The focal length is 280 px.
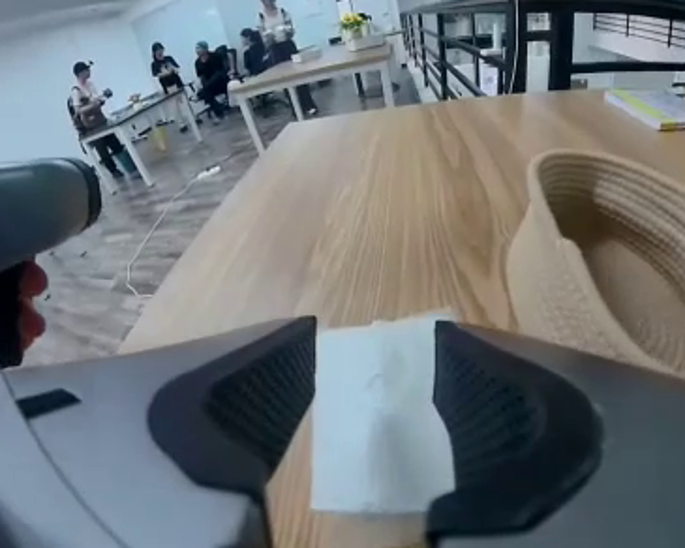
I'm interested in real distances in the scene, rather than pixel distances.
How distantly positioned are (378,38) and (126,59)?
562.6cm

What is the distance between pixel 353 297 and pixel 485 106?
51.3 cm

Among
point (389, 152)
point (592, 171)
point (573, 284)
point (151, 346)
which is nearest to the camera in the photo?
point (573, 284)

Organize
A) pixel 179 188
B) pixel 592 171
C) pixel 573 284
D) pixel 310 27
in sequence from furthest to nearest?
pixel 310 27 → pixel 179 188 → pixel 592 171 → pixel 573 284

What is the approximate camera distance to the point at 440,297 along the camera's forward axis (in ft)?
0.79

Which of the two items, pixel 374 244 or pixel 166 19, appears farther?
pixel 166 19

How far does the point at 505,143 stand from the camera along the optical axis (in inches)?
14.40

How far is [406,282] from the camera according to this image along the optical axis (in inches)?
10.22

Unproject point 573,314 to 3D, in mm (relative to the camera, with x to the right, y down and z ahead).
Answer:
(121, 29, 128)

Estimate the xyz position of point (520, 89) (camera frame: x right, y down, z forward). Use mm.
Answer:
(509, -500, 588)

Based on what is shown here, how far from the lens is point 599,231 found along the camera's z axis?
205 millimetres

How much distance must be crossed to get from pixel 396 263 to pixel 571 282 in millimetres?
168

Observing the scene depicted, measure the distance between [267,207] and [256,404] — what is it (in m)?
0.36

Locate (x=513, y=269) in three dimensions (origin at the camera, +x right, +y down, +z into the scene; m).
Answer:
(0.137, 0.002, 0.210)

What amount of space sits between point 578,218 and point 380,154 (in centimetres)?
31.5

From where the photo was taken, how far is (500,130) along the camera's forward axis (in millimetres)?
397

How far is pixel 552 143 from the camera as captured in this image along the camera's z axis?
1.097 ft

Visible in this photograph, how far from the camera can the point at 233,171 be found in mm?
2425

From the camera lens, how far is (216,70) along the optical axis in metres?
3.75

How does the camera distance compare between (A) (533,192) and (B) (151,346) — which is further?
(B) (151,346)

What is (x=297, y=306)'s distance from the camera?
0.27m

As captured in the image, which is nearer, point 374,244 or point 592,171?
point 592,171

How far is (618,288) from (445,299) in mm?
149
